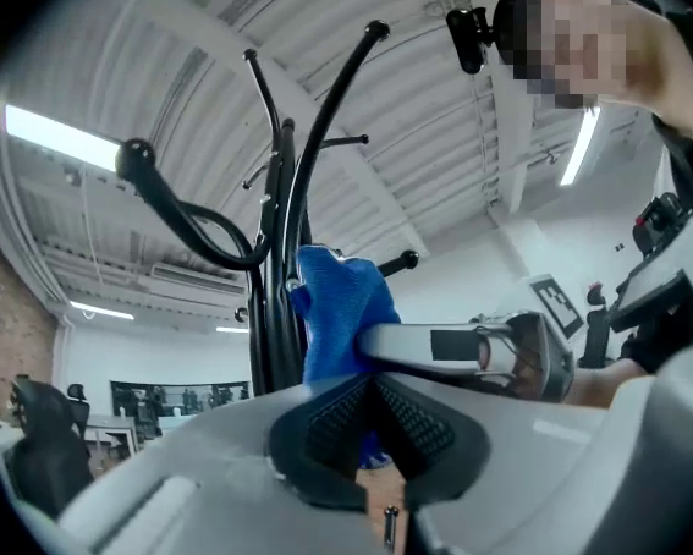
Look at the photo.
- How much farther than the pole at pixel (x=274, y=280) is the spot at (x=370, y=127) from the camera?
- 1.21 m.
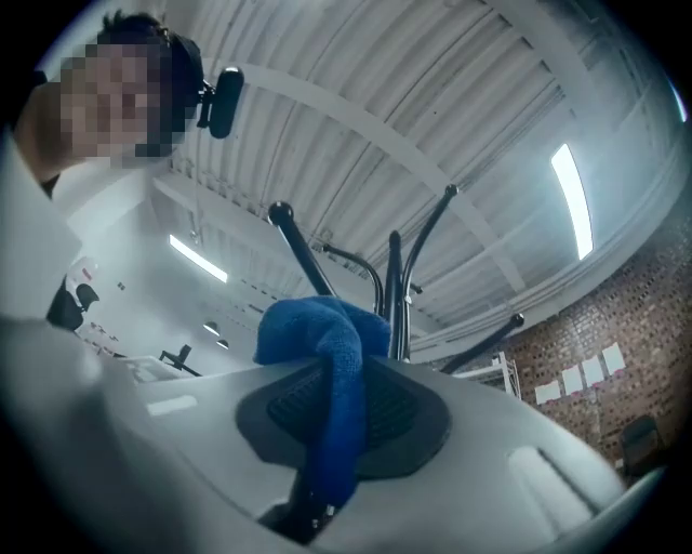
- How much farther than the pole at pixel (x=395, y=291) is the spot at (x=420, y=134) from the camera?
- 0.76 m.
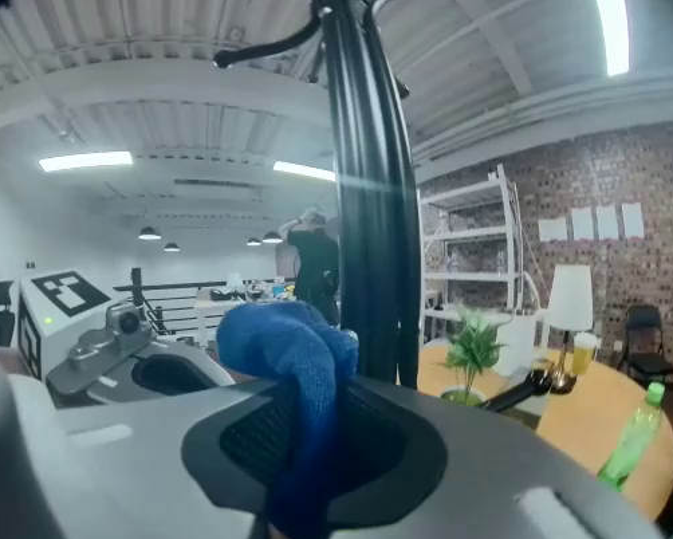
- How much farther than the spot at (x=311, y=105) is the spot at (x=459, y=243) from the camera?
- 0.79 m.
